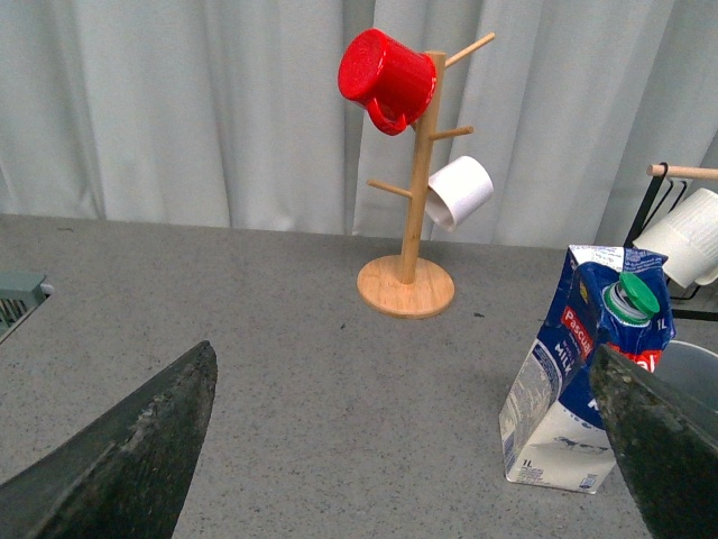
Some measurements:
Operator: Does the red cup @ 387,78 stretch wider than 16 centimeters?
A: Yes
B: No
Robot: B
Operator: What distance separates the red cup @ 387,78 from the camera?
A: 69.2 centimeters
B: 40.2 centimeters
C: 119.4 centimeters
D: 23.3 centimeters
Robot: B
